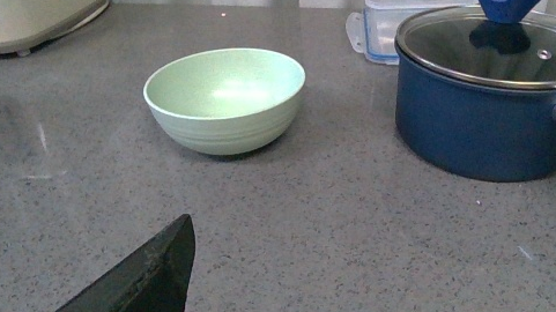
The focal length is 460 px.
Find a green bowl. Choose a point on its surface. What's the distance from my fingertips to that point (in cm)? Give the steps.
Where the fingertips would meet: at (373, 228), depth: about 10.0 cm
Green bowl: at (224, 102), depth: about 44.7 cm
Forward = object depth - fingertip depth = 44.7 - 10.0 = 34.7 cm
Right of the fingertips: about -11.7 cm
Down from the fingertips: about -4.4 cm
Straight-line distance = sqrt(forward^2 + right^2 + down^2) = sqrt(34.7^2 + (-11.7)^2 + (-4.4)^2) = 36.9 cm
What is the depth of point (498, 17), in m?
0.360
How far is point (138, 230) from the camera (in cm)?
31.7
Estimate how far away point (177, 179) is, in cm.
36.4
